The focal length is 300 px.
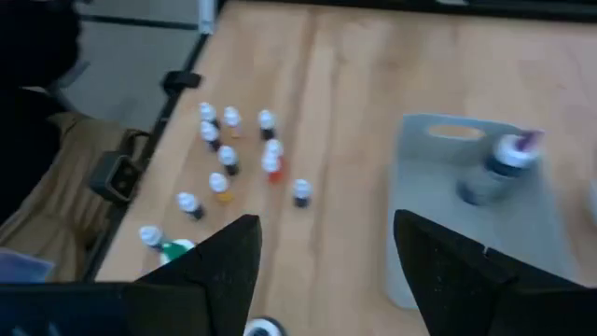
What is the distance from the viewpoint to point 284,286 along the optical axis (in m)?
0.313

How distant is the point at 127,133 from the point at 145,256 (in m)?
0.155

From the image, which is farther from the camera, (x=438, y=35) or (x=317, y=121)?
(x=438, y=35)

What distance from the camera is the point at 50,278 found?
0.537 meters

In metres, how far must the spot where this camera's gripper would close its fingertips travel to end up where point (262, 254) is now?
0.239

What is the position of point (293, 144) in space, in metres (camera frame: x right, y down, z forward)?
(-0.009, -0.034, 0.406)

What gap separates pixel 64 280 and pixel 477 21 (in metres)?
0.871

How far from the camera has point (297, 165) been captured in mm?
388

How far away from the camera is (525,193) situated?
30.2 cm

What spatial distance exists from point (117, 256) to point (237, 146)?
189 millimetres

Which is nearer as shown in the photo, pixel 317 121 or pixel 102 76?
pixel 317 121

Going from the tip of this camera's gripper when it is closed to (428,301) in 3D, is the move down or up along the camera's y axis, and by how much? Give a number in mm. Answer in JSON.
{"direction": "down", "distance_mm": 19}

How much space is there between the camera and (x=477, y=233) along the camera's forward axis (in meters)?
0.335

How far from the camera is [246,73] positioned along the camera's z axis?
1.574 ft

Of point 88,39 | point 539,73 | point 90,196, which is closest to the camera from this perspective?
point 539,73

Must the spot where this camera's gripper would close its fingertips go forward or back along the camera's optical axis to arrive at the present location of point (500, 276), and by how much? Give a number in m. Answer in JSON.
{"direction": "back", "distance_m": 0.048}

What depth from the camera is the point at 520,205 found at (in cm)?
30.5

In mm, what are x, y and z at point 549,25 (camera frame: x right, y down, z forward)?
(434, -251, 523)

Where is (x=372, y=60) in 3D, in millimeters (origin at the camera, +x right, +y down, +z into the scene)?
(117, -177, 489)

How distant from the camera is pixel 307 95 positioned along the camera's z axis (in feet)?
1.482

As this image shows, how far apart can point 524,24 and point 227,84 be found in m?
0.525

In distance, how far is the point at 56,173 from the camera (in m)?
0.616

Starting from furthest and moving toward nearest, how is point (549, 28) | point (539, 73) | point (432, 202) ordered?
1. point (549, 28)
2. point (539, 73)
3. point (432, 202)

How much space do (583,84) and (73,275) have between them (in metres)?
0.903

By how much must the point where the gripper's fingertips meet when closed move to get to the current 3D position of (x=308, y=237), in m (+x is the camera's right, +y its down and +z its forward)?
(-0.002, 0.057, 0.230)

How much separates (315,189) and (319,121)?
10.7 cm

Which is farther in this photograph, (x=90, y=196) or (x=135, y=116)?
(x=135, y=116)
